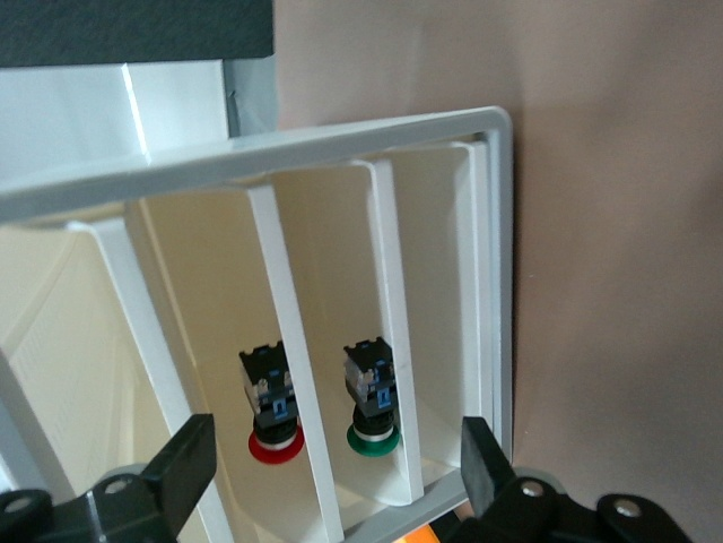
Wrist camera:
Input: In the left-right direction, how far is the red-capped button at x=273, y=434 from the fingers? Measure in centimeters.
Output: Left 4.9 centimetres.
Input: Is the gripper more to the left than the green-capped button at x=373, y=430 is?
Output: Yes.
Input: How much further along its pointing direction must the tool tip go to reach the level of the red-capped button at x=273, y=434? Measure in centimeters.
Output: 11.5 centimetres.
